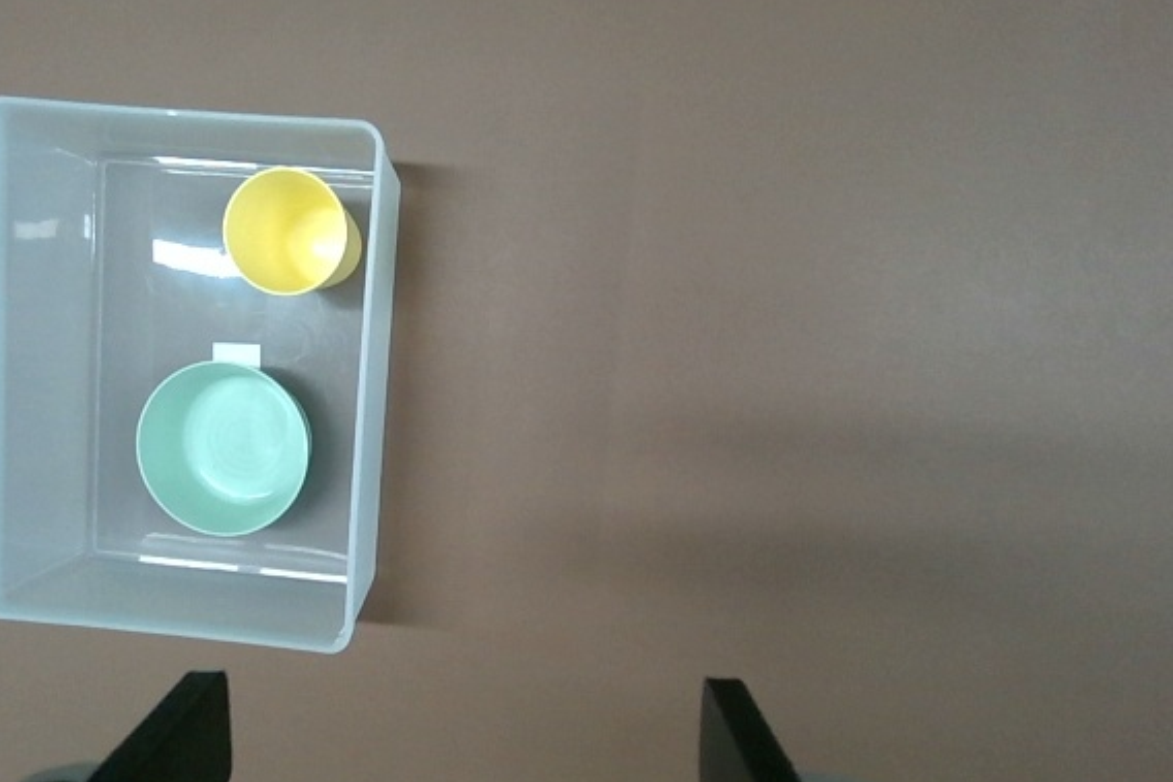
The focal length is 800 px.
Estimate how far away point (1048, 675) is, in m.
0.574
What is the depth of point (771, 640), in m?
0.581
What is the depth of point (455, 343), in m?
0.572
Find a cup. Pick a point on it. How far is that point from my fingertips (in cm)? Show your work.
Where the fingertips would meet: at (468, 721), depth ≈ 16.4 cm
Cup: at (219, 432), depth ≈ 58.4 cm
Forward = object depth - fingertip depth = 58.4 - 16.4 = 42.0 cm
Right of the fingertips ≈ -20.8 cm
Down from the fingertips ≈ -5.3 cm
Straight-line distance = sqrt(forward^2 + right^2 + down^2) = sqrt(42.0^2 + (-20.8)^2 + (-5.3)^2) = 47.2 cm
